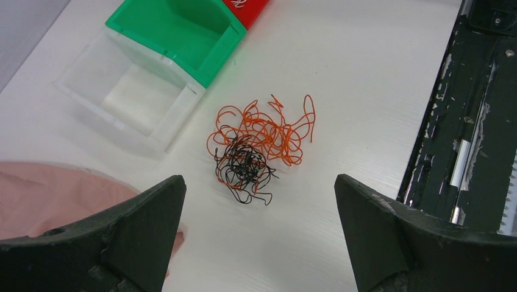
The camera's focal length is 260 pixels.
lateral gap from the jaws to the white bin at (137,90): left 213 millimeters
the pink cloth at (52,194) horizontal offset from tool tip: left 299 millimeters
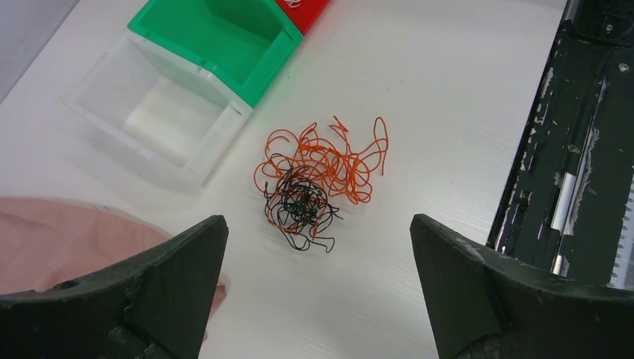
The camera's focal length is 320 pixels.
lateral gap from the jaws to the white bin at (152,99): left 237 millimeters
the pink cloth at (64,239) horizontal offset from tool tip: left 293 millimeters
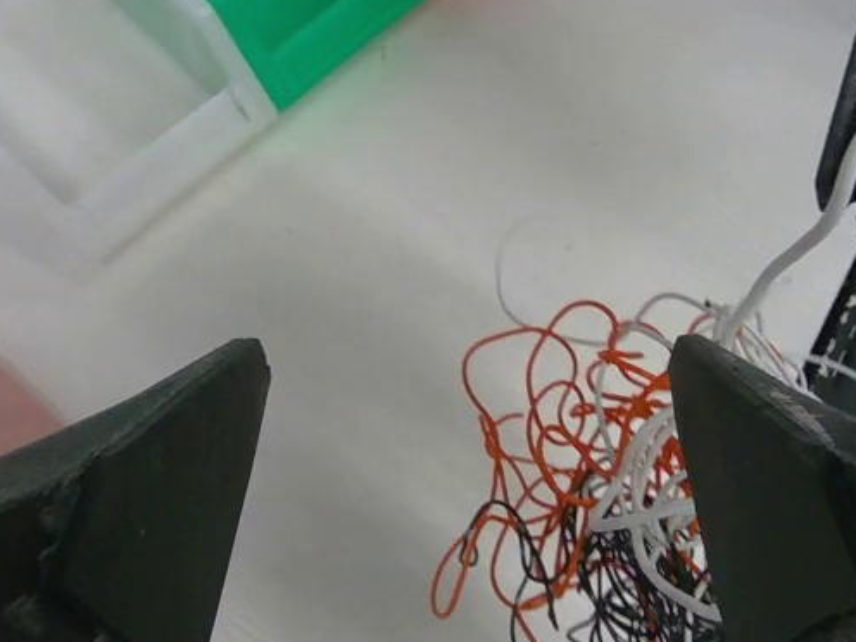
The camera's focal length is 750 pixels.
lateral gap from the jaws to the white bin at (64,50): left 225 millimeters
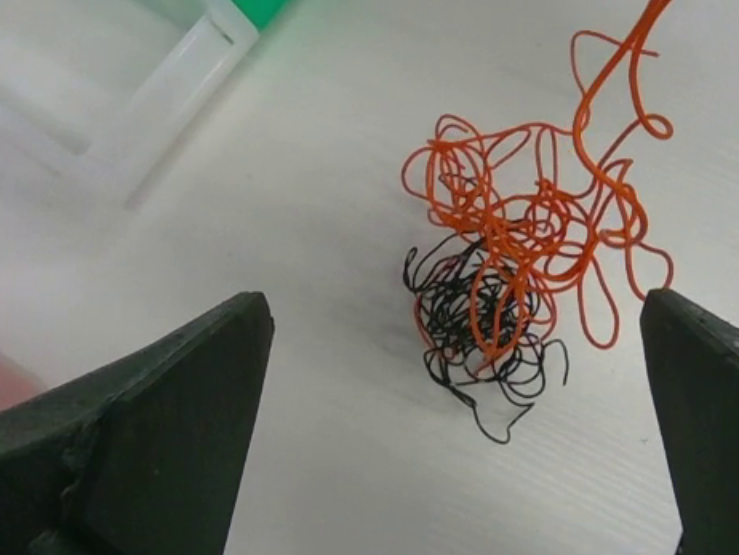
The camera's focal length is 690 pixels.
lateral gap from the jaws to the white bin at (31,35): left 244 millimeters
